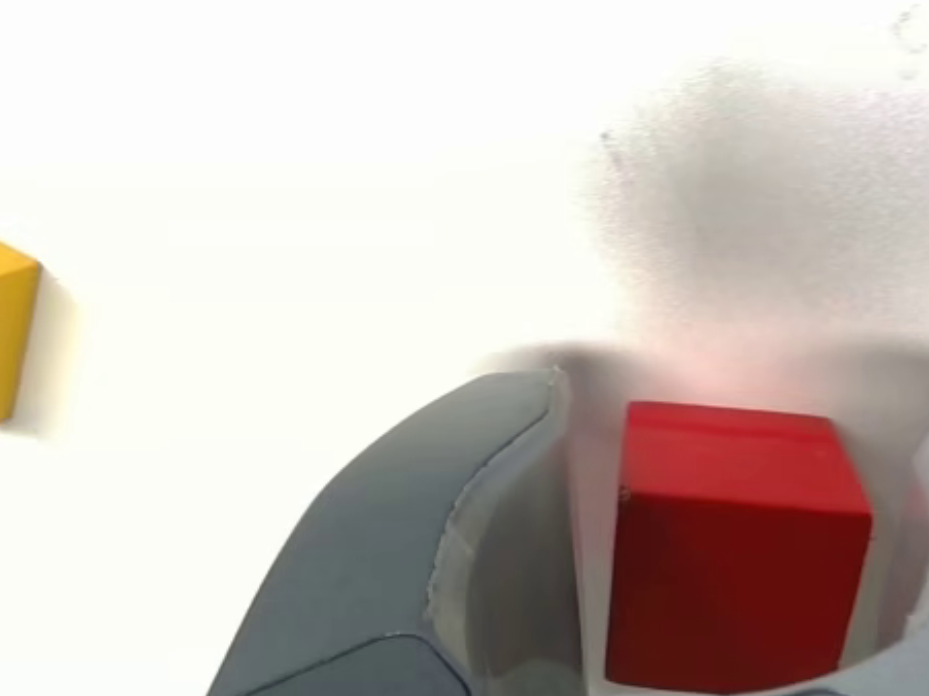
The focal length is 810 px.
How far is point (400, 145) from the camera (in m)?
0.148
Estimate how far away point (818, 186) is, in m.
0.142
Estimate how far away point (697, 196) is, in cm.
14.6
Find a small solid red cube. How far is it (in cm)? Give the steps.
Location: (744, 513)
Endpoints: (617, 542), (861, 562)
Size in the image = √((861 − 617)² + (562 − 542)²) = 245 px
Real size ≈ 3.9 cm
Depth = focal length × real size / size in the image = 810 × 3.9 / 245 = 12.9 cm
